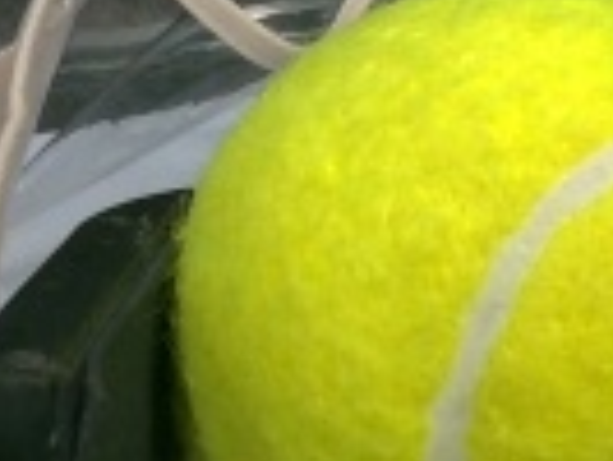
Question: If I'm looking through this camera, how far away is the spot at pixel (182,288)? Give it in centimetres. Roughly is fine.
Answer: 9 cm from the camera.

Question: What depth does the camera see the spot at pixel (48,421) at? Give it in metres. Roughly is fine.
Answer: Roughly 0.07 m.

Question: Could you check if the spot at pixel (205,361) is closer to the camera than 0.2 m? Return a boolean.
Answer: true

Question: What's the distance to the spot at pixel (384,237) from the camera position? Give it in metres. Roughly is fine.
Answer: 0.07 m.

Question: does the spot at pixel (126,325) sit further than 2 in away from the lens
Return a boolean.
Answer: true

